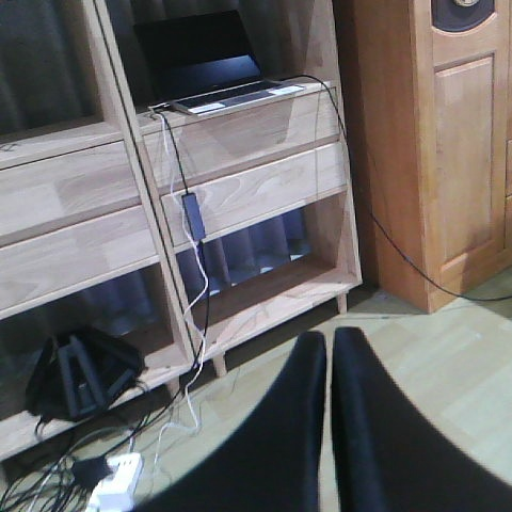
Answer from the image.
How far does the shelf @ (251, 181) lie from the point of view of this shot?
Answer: 140.0 cm
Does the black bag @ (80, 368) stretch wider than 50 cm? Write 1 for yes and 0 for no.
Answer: 0
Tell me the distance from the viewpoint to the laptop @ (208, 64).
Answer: 142.5 cm
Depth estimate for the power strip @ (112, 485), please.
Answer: 120.2 cm
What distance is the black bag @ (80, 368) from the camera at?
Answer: 133.5 cm
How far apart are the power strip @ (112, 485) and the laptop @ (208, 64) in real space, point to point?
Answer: 106.3 cm
